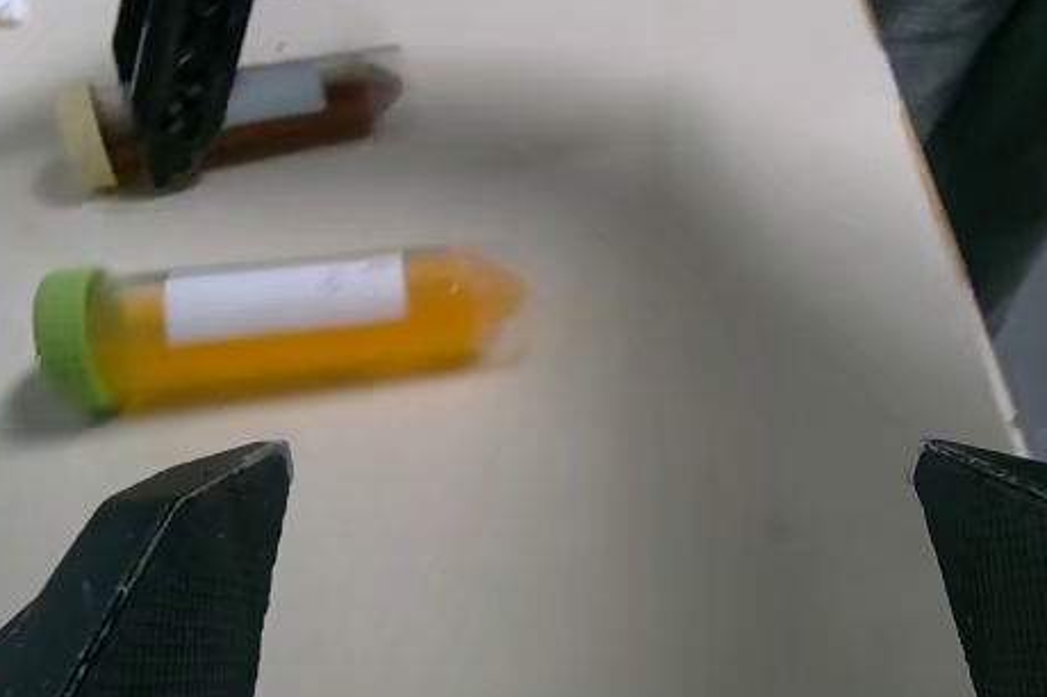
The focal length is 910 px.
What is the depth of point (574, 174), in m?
0.30
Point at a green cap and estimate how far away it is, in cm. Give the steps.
Position in the image: (67, 290)
Edge pixels: (65, 269), (79, 403)
Span in the image = sqrt((79 - 65)^2 + (403 - 269)^2) = 135 px
Real span: about 3.2 cm
Depth = focal length * real span / span in the image = 910 * 3.2 / 135 = 21.6 cm
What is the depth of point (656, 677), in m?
0.16
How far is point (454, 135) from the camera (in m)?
0.32
